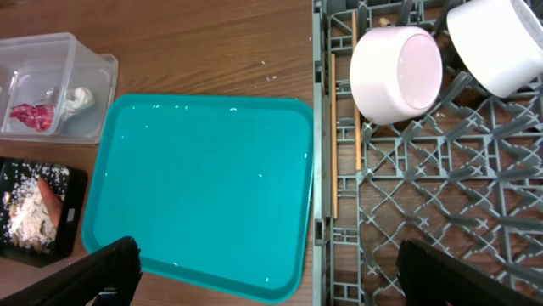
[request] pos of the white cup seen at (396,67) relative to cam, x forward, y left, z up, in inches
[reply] [11.2, -5.2, 3.4]
